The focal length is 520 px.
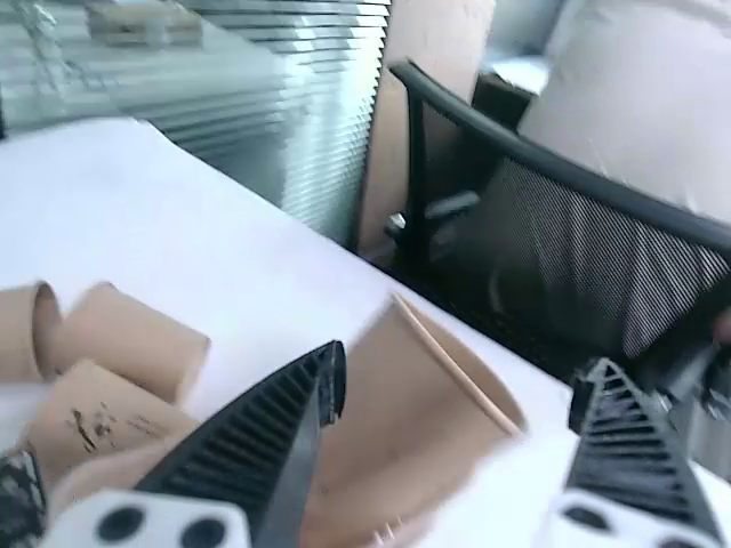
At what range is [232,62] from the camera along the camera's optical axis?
925 mm

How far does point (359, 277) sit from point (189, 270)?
17.0 cm

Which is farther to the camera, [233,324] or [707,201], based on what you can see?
[707,201]

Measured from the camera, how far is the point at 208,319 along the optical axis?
0.46m

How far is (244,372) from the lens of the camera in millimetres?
420

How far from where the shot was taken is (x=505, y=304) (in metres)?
0.72

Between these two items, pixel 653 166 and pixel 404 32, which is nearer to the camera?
pixel 653 166

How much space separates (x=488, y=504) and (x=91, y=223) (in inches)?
17.52

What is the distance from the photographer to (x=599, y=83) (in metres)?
0.69

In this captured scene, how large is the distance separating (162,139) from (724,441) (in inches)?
63.60

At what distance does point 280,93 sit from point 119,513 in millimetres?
1052

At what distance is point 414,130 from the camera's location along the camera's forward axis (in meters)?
0.68

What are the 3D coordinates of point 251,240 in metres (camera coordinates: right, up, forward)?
(-0.115, 0.029, 0.555)

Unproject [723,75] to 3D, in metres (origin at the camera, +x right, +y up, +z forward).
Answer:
(0.439, 0.231, 0.622)

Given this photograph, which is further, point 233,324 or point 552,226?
point 552,226

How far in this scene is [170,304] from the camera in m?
0.46

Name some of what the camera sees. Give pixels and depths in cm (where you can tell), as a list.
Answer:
- dark chair (548,228): 63.0 cm
- cup (423,424)

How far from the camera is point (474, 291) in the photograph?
2.455 ft
